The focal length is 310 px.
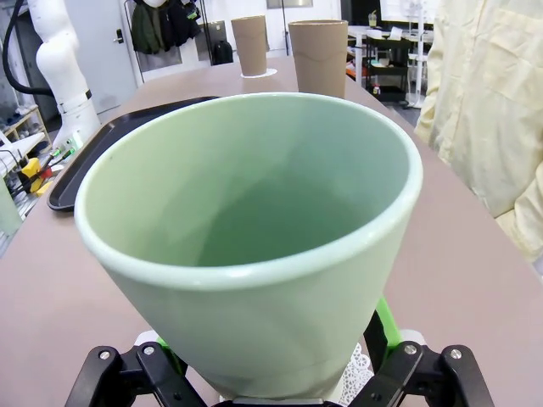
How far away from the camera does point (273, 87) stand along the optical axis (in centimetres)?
64.4

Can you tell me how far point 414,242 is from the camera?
253mm

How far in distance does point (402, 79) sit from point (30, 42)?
534.4cm

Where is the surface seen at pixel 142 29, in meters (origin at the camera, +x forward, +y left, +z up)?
(3.150, 1.631, 2.272)

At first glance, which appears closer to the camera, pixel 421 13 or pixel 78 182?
pixel 78 182

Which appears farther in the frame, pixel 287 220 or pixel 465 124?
pixel 465 124

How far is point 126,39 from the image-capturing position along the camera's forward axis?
3317 mm

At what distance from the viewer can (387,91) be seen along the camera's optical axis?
9.337 ft

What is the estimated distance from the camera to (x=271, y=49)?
3850 millimetres

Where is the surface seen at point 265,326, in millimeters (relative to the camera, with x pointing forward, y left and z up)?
(55, 1, -22)

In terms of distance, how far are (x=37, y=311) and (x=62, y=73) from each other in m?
0.72

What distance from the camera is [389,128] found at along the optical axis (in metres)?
0.08

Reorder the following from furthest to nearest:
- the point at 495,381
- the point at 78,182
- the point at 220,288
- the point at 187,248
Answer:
the point at 78,182 > the point at 495,381 > the point at 187,248 > the point at 220,288

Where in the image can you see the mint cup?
[255, 255]

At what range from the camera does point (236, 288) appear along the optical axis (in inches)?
1.84

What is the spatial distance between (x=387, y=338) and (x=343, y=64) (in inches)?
16.15

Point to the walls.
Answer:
(236, 10)

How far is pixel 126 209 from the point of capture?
86 mm

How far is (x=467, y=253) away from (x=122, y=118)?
2.161 feet
